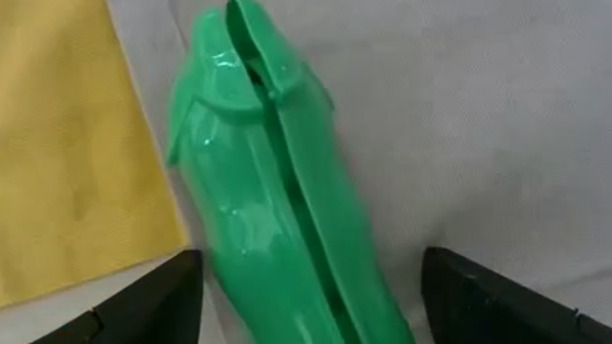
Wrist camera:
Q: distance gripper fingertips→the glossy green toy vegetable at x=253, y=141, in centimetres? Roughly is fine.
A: approx. 4cm
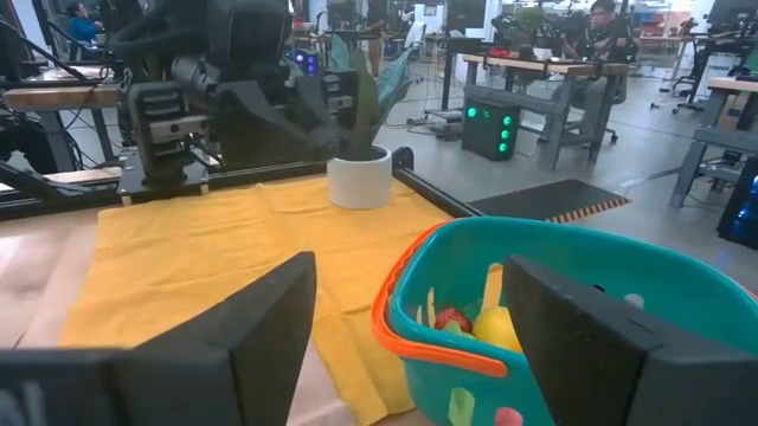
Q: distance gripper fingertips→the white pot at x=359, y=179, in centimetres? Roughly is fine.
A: approx. 44cm
